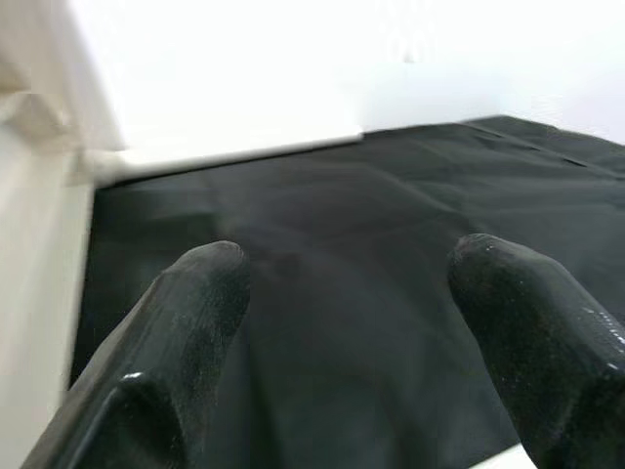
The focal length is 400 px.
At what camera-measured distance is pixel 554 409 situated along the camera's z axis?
0.063 meters

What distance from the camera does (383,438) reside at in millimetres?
175

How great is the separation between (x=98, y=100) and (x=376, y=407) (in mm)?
447

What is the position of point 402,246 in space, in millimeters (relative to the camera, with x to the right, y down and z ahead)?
(70, 13, 320)

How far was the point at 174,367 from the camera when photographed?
0.059m

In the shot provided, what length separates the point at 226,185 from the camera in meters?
0.452

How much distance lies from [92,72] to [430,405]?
18.46 inches

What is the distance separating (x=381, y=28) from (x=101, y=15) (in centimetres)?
33.6

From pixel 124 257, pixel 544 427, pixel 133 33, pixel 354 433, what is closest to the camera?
pixel 544 427

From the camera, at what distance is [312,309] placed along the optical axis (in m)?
0.253

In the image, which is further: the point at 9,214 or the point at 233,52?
the point at 233,52

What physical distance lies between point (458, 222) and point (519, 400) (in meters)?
0.302

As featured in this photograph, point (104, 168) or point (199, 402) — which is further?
point (104, 168)

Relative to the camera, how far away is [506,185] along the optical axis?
435 mm

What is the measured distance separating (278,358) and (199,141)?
36.9 cm

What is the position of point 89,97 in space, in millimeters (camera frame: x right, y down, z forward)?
(-256, -150, 448)

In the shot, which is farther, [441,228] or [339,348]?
[441,228]

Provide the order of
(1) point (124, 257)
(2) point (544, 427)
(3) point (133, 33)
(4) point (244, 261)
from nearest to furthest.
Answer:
(2) point (544, 427) < (4) point (244, 261) < (1) point (124, 257) < (3) point (133, 33)

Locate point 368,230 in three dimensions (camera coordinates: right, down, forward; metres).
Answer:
(0.046, 0.000, 0.347)

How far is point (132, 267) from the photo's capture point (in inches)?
12.15

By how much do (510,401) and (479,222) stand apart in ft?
1.002

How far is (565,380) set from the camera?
61mm

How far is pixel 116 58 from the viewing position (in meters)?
0.441
